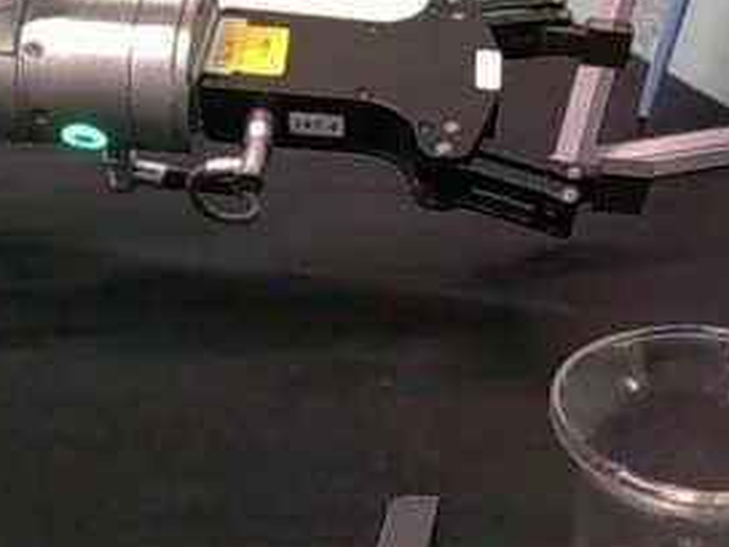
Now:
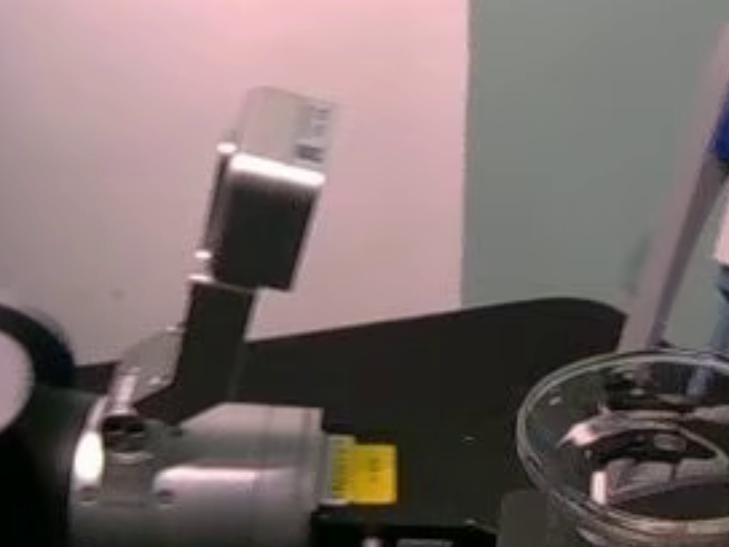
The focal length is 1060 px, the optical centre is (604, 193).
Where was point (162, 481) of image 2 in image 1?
[29, 32]
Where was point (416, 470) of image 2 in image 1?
[311, 51]
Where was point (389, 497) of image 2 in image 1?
[279, 69]
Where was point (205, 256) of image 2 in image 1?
out of view
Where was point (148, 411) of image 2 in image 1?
out of view
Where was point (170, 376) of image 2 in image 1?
out of view
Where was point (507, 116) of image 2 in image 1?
out of view
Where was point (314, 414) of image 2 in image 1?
out of view
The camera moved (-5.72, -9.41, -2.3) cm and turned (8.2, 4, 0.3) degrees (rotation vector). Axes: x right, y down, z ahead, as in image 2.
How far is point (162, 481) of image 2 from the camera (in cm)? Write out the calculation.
In image 1: (29, 32)
Lens distortion: small
Corrected for the turn = (29, 32) rotated by (-8.2, -4, -0.3) degrees = (-64, 185)
Parallax in y = 185 - 481 = -296 px
Pixels from centre = 185 - 193 = -8 px
Depth = (focal length × move down - pixels from centre × move ahead) / parallax = (1060 × (-9.41) - (-8) × (-2.3)) / (-296) = (-9974.6 - 18.4) / (-296) = -9993 / (-296) = 33.8 cm
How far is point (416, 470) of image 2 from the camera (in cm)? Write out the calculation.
In image 1: (311, 51)
Lens distortion: small
Corrected for the turn = (311, 51) rotated by (-8.2, -4, -0.3) degrees = (232, 204)
Parallax in y = 204 - 470 = -266 px
Pixels from centre = 204 - 193 = 11 px
Depth = (focal length × move down - pixels from centre × move ahead) / parallax = (1060 × (-9.41) - 11 × (-2.3)) / (-266) = (-9974.6 - (-25.3)) / (-266) = -9949.3 / (-266) = 37.4 cm
